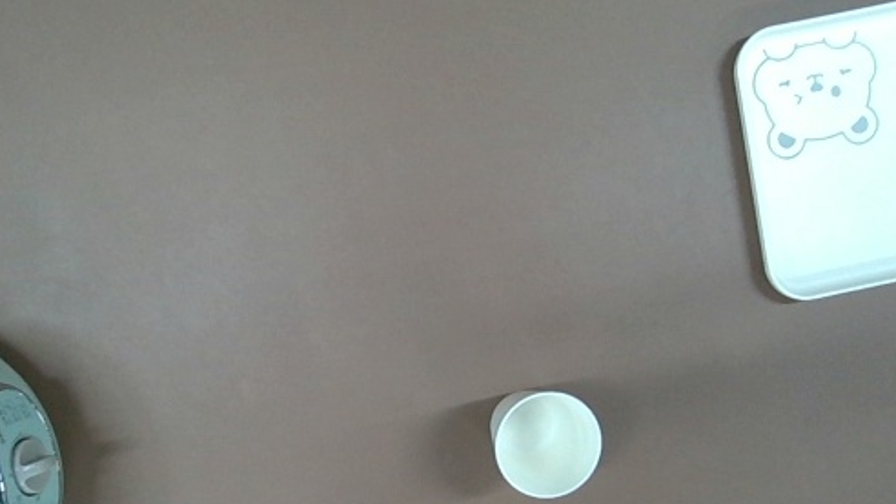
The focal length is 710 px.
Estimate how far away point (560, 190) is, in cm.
57.4
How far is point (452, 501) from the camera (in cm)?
59.1
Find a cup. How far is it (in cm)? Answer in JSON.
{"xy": [545, 433], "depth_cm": 52.7}
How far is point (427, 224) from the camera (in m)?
0.572
